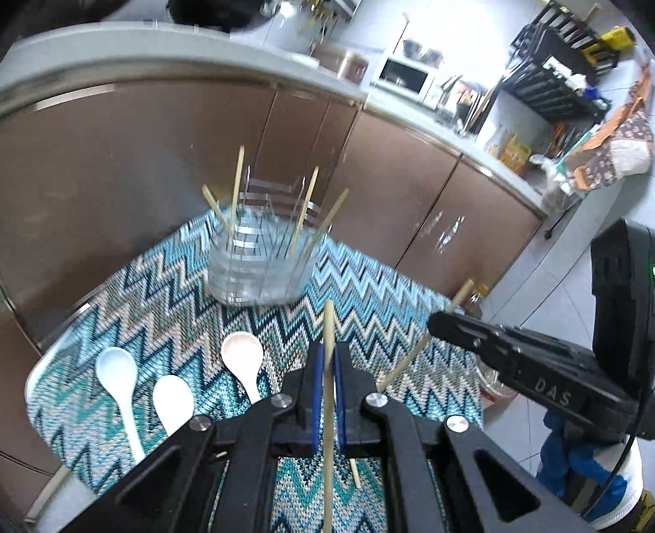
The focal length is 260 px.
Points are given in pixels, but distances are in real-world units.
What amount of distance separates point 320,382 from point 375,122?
3.572 ft

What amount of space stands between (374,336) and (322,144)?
0.71 meters

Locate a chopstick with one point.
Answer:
(328,329)

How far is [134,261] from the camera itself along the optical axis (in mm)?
332

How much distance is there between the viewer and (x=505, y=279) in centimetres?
97.6

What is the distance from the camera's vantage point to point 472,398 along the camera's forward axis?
1.135 feet

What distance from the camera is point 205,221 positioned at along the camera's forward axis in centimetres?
46.9

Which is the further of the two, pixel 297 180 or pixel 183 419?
pixel 297 180

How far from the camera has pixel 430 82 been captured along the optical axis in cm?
114.9

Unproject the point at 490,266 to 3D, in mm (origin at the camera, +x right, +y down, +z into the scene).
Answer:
(730, -10, 1019)

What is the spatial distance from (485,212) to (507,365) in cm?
103.9

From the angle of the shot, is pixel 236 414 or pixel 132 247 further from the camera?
pixel 132 247

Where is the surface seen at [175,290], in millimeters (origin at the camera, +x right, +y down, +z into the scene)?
(-216, 32, 328)

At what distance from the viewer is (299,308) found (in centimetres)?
39.4

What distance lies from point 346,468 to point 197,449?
24.8cm

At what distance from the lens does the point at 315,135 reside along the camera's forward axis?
2.487ft

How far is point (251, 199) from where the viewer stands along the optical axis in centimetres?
64.2
